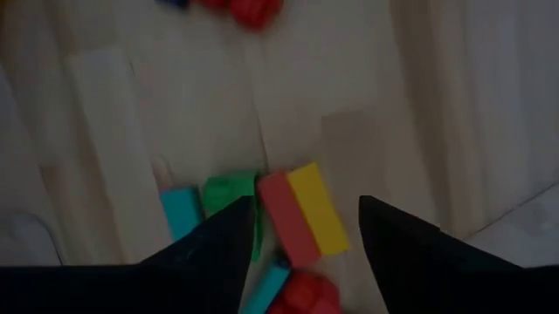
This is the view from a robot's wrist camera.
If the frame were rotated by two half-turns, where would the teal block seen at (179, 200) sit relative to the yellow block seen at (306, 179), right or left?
Left

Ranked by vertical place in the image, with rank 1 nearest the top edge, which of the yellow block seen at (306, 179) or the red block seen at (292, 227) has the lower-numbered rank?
The yellow block

